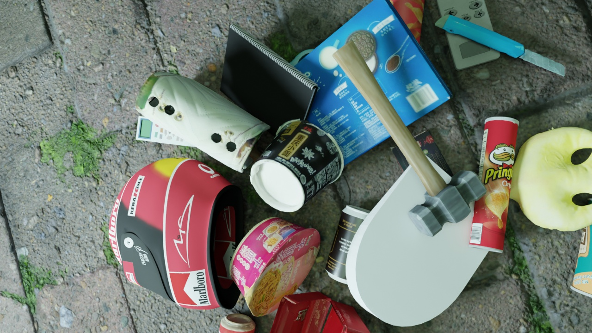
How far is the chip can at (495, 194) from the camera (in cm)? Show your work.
Edges: (502, 116), (485, 249)
True span across the line of sight ~ 21.9 cm
Apparent span = sqrt((502 - 485)**2 + (249 - 116)**2) = 134 px
Focal length ~ 420 px
Distance from the camera = focal length * true span / apparent span = 420 * 21.9 / 134 = 68.6 cm
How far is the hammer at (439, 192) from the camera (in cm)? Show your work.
Edges: (334, 52), (474, 201)
True span across the line of sight ~ 31.5 cm
Apparent span = sqrt((474 - 334)**2 + (201 - 52)**2) = 204 px
Distance from the camera = focal length * true span / apparent span = 420 * 31.5 / 204 = 64.9 cm
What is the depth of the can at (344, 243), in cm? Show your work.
Edges: (357, 207), (334, 279)
True span across the line of sight ~ 13.6 cm
Apparent span = sqrt((357 - 334)**2 + (279 - 207)**2) = 76 px
Distance from the camera = focal length * true span / apparent span = 420 * 13.6 / 76 = 75.2 cm
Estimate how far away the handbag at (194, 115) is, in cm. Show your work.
Edges: (143, 83), (252, 148)
True span across the line of sight ~ 21.3 cm
Apparent span = sqrt((252 - 143)**2 + (148 - 83)**2) = 127 px
Distance from the camera = focal length * true span / apparent span = 420 * 21.3 / 127 = 70.4 cm
